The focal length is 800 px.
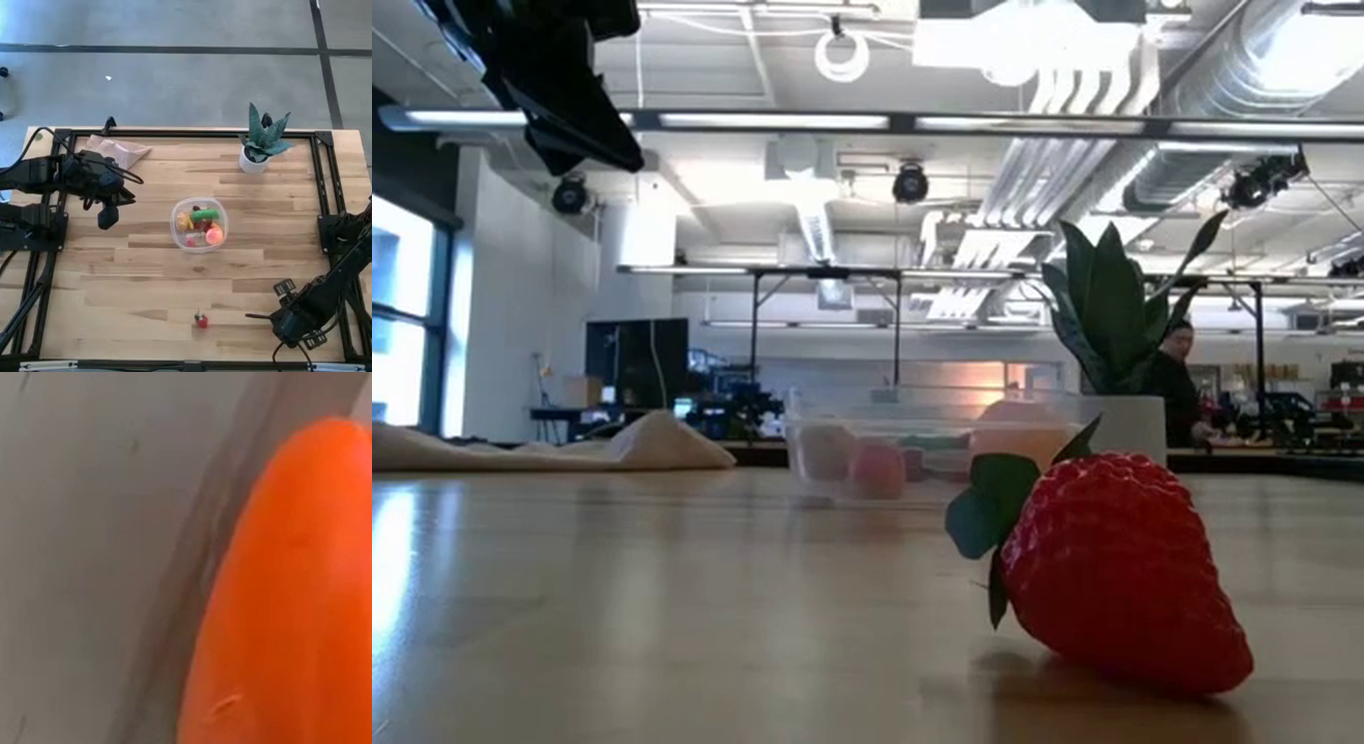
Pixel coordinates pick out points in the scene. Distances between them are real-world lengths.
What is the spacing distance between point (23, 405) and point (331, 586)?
2.09 inches

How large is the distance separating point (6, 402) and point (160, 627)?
37 mm

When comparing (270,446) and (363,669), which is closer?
(363,669)

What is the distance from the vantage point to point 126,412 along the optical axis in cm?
10.7

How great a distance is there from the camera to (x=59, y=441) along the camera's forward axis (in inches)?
4.34

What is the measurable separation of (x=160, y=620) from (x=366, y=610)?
0.134 feet

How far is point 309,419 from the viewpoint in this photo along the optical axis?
0.10 meters

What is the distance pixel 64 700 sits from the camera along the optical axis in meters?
0.12

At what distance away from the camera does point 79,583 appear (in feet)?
0.37

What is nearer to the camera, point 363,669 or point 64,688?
point 363,669

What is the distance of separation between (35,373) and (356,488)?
0.161 ft

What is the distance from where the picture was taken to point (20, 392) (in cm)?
11.0

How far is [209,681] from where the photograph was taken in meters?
0.09

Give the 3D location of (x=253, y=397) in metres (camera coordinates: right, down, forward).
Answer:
(0.009, -0.020, 0.104)

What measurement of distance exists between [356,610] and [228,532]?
0.03 metres

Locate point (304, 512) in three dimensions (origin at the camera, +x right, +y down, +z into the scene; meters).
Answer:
(0.013, -0.005, 0.083)

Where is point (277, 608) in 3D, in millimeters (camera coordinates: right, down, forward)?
(10, 5, 81)

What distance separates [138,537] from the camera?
0.363 feet

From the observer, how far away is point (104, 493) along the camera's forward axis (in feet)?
0.36
